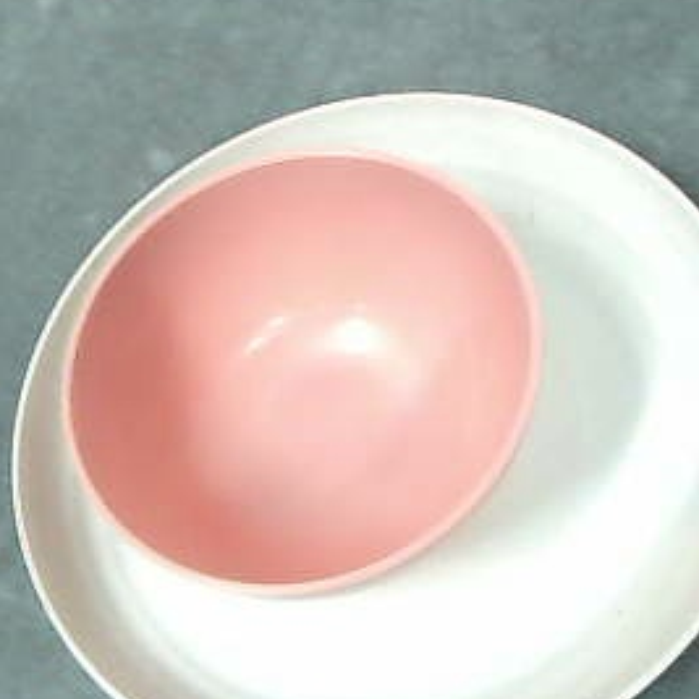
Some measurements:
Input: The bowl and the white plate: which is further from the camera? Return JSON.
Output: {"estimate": "bowl"}
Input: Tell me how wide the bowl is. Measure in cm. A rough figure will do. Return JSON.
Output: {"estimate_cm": 12}
